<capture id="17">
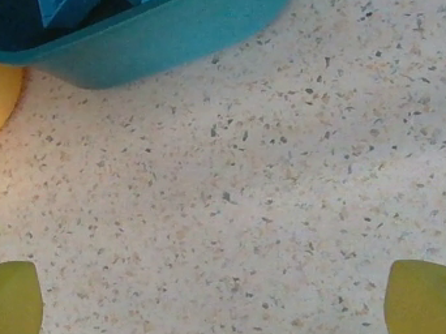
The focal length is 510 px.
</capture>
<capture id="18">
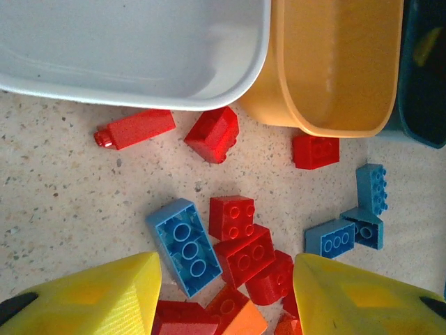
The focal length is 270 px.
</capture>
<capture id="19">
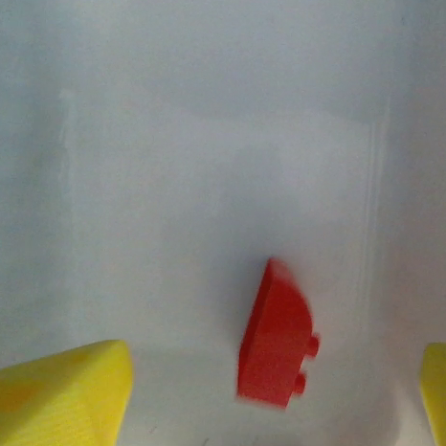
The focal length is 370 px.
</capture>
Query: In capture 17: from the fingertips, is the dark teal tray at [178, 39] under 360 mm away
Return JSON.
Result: {"result": true}
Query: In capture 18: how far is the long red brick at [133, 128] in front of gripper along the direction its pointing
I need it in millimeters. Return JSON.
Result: {"result_mm": 78}
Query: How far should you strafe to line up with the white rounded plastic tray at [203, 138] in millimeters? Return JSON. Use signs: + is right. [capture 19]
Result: {"right_mm": -30}
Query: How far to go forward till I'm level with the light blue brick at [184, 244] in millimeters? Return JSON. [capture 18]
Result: {"result_mm": 75}
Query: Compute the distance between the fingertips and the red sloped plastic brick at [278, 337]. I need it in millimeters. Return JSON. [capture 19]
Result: {"result_mm": 39}
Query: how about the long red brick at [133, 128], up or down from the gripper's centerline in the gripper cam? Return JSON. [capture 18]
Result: {"result": "up"}
